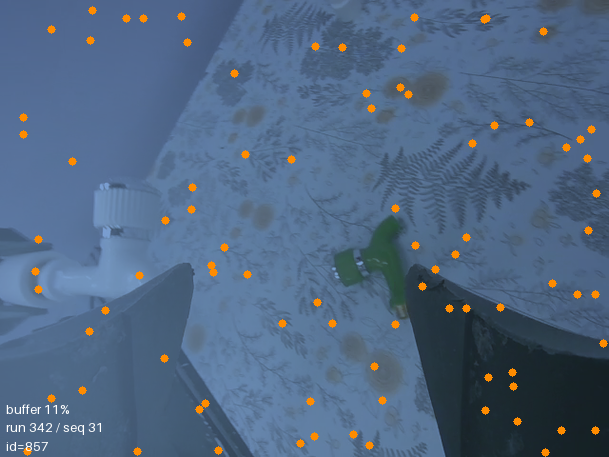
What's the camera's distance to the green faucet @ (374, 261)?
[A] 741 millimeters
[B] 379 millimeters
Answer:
B
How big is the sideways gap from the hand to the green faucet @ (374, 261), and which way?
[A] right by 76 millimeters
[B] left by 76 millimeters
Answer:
A
